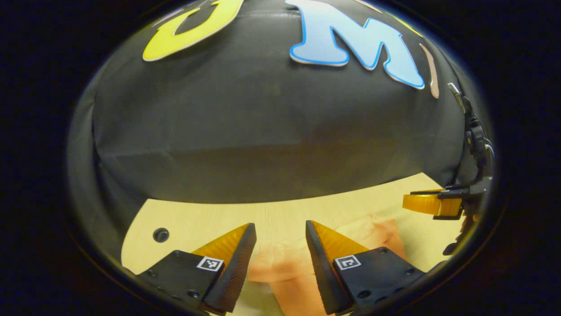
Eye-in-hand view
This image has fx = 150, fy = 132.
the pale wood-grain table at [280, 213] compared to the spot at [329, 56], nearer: The spot at [329, 56].
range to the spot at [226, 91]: 24 centimetres.
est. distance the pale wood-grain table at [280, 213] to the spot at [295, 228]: 6 centimetres.
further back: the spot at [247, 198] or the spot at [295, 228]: The spot at [247, 198].
